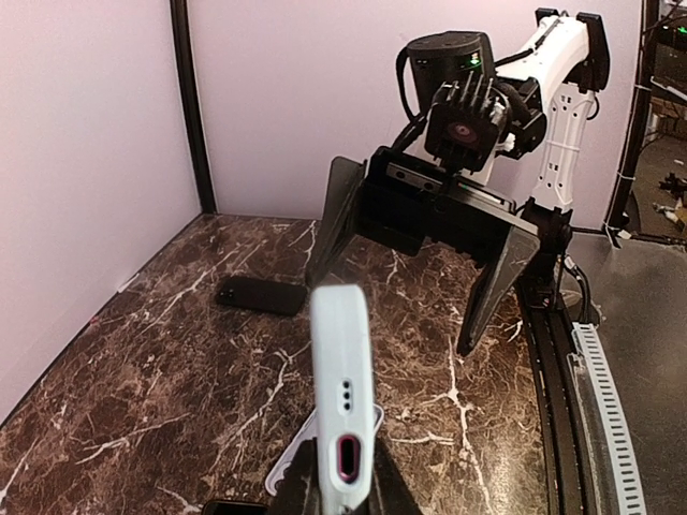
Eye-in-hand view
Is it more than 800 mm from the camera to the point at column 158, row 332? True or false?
False
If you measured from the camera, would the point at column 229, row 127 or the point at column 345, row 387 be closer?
point at column 345, row 387
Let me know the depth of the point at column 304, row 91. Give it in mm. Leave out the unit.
741
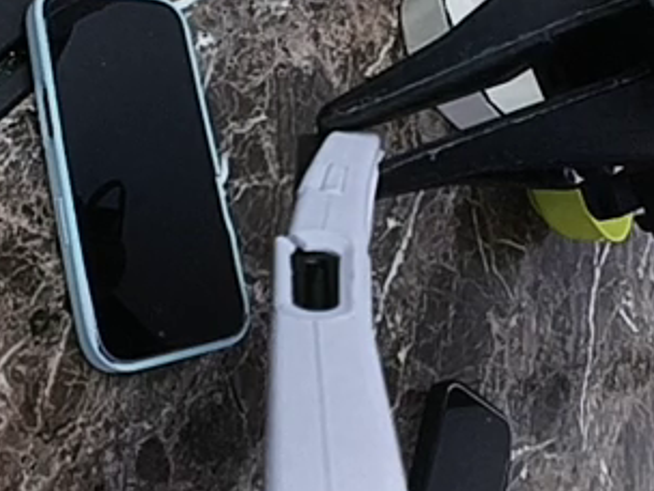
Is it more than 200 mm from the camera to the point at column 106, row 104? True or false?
True
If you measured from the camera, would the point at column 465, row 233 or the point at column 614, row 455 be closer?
point at column 465, row 233
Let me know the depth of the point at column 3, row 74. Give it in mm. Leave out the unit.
254
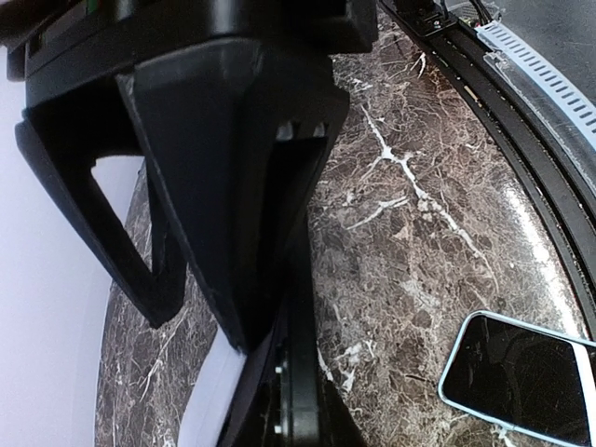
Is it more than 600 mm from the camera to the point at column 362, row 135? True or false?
False
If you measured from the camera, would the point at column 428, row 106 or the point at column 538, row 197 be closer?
point at column 538, row 197
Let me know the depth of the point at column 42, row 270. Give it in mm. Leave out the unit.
499
